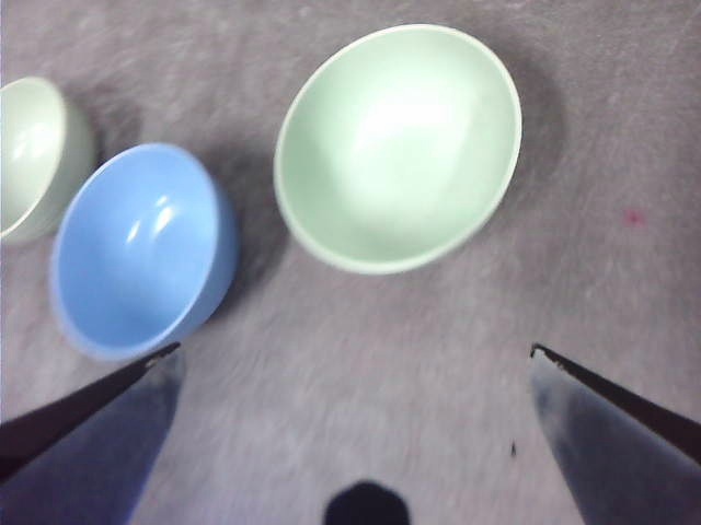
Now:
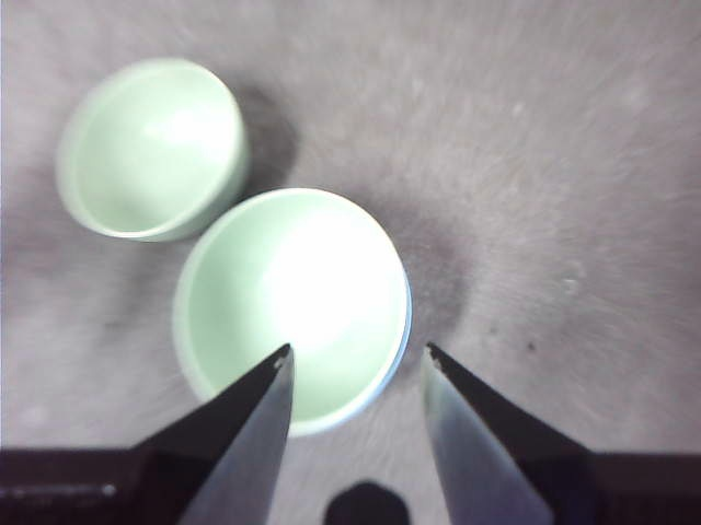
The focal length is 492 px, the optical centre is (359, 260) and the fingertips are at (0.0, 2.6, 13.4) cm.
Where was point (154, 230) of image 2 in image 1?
[13, 223]
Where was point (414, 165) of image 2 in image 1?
[233, 94]
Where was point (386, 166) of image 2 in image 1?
[211, 105]
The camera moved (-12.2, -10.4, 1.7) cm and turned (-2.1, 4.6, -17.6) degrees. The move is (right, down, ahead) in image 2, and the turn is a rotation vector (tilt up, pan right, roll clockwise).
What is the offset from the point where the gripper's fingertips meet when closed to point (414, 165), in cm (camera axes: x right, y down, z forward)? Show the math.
In image 1: (233, 94)
Lens distortion: small
Without the rotation = (233, 94) rotated by (2.1, -4.6, 17.6) degrees = (250, 33)
Shift in x = 250 - 414 = -164 px
Pixels from centre = 250 - 359 = -109 px
Depth = (focal length × move right - pixels from centre × move ahead) / shift = (492 × (-12.2) - (-109) × 1.7) / (-164) = (-6002.4 - (-185.3)) / (-164) = -5817.1 / (-164) = 35.5 cm
Right of the camera = (x - centre x) × depth / focal length = (414 - 359) × 35.5 / 492 = 4.0 cm
Down from the camera = (y - centre y) × depth / focal length = (165 - 260) × 35.5 / 492 = -6.9 cm
From the fingertips = (right, down, depth) - fingertips = (4.0, -6.9, 35.5) - (0.0, 2.6, 13.4) = (4.0, -9.5, 22.1) cm
Is that point where the fingertips would close? no
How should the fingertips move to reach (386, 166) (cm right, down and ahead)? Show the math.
In image 1: (211, 105)
Lens distortion: small
Without the rotation = (211, 105) rotated by (2.1, -4.6, 17.6) degrees = (224, 36)
Shift in x = 224 - 386 = -162 px
Pixels from centre = 224 - 359 = -135 px
Depth = (focal length × move right - pixels from centre × move ahead) / shift = (492 × (-12.2) - (-135) × 1.7) / (-162) = (-6002.4 - (-229.5)) / (-162) = -5772.9 / (-162) = 35.6 cm
Right of the camera = (x - centre x) × depth / focal length = (386 - 359) × 35.6 / 492 = 2.0 cm
Down from the camera = (y - centre y) × depth / focal length = (166 - 260) × 35.6 / 492 = -6.8 cm
From the fingertips = (right, down, depth) - fingertips = (2.0, -6.8, 35.6) - (0.0, 2.6, 13.4) = (2.0, -9.4, 22.2) cm
Is that point where the fingertips would close? no
